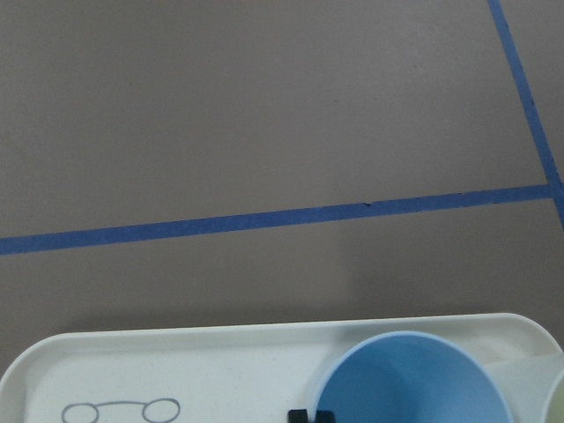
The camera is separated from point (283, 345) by 231 millimeters.
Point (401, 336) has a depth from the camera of 202 millimeters.
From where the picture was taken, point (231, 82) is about 279 millimeters away.
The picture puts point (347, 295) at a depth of 245 millimeters.
